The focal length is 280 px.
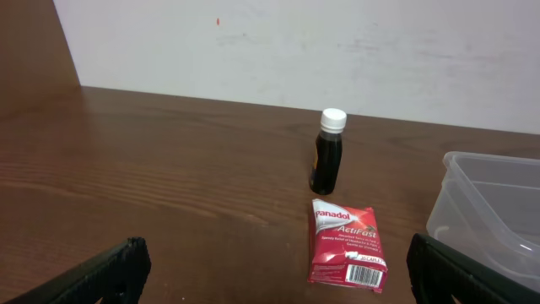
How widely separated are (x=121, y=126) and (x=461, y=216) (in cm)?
53.7

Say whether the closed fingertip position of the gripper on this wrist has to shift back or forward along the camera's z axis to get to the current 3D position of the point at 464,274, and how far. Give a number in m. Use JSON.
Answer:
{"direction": "back", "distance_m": 0.032}

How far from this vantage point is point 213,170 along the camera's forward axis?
16.04 inches

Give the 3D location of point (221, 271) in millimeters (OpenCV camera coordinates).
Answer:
(-50, 117, 269)

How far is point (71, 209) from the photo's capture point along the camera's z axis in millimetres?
327

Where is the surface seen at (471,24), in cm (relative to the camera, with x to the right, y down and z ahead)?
(34.0, -22.0, 46.3)

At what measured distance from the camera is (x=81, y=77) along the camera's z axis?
2.148 ft

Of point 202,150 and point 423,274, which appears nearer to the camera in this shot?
point 423,274

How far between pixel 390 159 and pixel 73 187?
18.50 inches

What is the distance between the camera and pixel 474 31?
468 millimetres

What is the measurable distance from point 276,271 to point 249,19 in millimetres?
448

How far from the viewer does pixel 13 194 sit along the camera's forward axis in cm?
34.3

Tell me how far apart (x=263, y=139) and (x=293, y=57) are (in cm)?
18.3

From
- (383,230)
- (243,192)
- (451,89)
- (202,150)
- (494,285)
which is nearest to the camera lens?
(494,285)

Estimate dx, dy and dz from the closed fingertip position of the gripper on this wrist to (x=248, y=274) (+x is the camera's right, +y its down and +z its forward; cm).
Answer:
(-2.2, 8.5, 17.2)

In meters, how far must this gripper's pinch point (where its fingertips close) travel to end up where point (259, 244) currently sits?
0.21

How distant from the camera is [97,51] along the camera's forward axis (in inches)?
24.04

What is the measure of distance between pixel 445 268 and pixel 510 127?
0.65 m

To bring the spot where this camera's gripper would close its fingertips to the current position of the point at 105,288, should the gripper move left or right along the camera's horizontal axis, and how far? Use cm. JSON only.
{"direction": "left", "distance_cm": 4.4}

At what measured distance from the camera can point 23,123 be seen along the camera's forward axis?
1.640 feet

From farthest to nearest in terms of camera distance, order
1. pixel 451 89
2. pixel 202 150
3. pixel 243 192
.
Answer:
pixel 451 89
pixel 202 150
pixel 243 192

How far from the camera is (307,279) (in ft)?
0.87

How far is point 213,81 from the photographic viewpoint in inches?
23.64

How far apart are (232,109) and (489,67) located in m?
0.50

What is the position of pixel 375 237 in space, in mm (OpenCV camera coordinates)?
(102, 84, 269)

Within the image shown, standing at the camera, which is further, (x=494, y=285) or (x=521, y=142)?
(x=521, y=142)

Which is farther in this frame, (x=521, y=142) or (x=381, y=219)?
(x=521, y=142)
